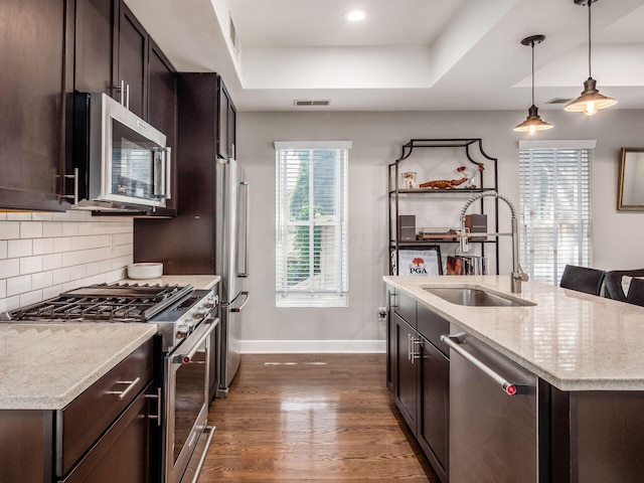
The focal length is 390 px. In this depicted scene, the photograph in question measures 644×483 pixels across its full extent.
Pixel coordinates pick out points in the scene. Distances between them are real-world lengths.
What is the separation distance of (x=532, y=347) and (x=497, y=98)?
10.2 feet

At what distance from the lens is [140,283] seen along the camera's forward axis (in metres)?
2.61

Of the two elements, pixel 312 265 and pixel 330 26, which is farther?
pixel 312 265

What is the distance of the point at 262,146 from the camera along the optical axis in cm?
396

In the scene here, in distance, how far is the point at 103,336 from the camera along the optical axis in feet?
4.36

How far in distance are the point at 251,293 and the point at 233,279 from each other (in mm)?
956

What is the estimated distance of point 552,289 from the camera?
2.31 metres

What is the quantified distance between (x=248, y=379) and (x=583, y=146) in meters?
4.03

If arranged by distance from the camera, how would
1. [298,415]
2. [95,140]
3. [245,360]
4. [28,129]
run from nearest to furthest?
[28,129] < [95,140] < [298,415] < [245,360]

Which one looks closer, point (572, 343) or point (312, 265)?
point (572, 343)

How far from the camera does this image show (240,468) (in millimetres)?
2061

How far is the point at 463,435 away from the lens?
152 centimetres

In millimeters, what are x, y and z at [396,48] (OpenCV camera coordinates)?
(646, -1662, 3328)

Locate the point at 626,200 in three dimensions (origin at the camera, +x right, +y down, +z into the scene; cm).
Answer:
(314, -42, 398)

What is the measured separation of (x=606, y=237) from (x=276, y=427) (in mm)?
3797

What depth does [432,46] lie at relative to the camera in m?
3.29

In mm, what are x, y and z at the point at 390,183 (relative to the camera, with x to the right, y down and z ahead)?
(707, -593, 3959)

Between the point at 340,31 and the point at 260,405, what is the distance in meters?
2.93

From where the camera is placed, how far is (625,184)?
3971 millimetres

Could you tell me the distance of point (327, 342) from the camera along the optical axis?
4004mm

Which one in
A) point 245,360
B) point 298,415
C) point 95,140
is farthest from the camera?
point 245,360

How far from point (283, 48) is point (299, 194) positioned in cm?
135

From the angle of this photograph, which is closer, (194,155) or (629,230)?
(194,155)
